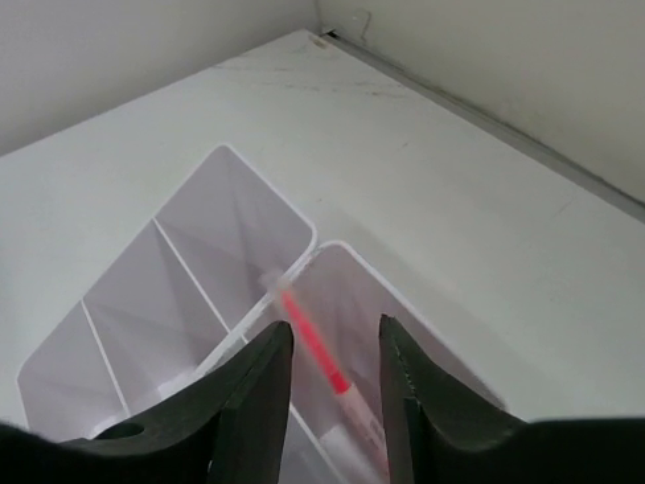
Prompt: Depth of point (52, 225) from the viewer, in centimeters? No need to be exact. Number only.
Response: 47

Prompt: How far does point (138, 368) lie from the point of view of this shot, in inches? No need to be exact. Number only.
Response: 12

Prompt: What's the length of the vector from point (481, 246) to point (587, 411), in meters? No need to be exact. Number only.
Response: 0.13

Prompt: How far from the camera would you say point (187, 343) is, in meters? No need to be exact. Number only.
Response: 0.32

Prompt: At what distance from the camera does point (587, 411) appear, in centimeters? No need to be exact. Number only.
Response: 27

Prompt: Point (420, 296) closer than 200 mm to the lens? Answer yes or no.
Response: no

